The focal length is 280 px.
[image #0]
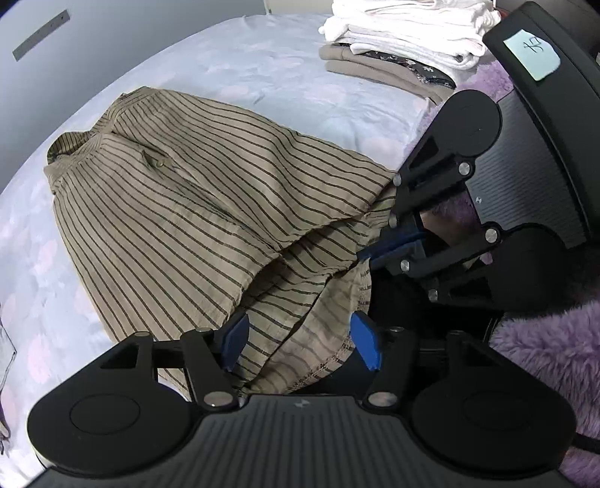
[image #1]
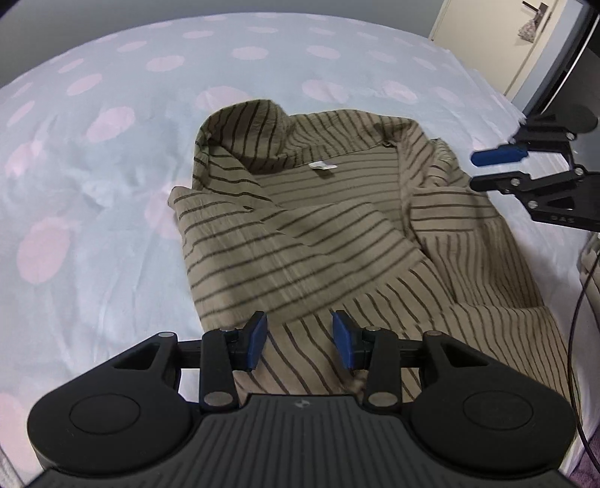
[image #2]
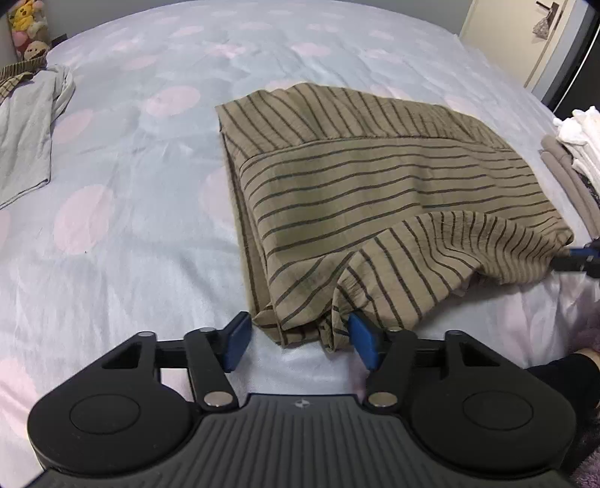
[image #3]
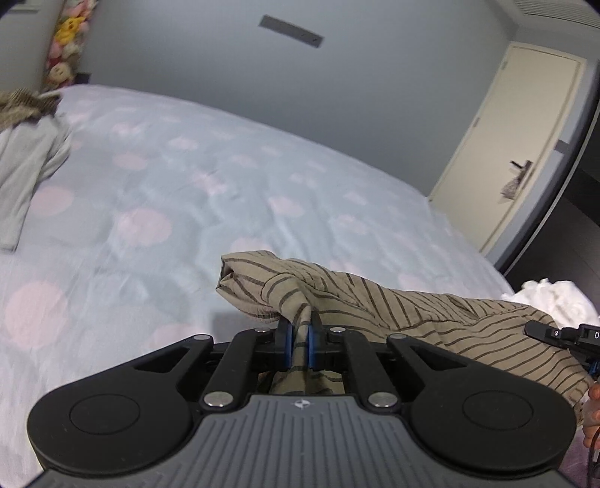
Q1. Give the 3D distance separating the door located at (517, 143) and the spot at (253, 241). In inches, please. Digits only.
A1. 77

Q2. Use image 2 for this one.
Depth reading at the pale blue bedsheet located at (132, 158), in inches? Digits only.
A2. 8

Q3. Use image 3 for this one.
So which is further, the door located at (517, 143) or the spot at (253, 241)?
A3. door located at (517, 143)

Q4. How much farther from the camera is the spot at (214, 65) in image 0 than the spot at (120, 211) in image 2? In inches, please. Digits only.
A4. 13

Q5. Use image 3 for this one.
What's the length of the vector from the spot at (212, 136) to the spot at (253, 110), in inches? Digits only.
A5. 39

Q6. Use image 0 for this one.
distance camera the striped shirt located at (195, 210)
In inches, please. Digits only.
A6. 10

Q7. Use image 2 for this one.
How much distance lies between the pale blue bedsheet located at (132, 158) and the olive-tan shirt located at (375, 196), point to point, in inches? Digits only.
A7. 8

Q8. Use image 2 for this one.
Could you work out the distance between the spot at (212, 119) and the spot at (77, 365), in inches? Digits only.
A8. 10

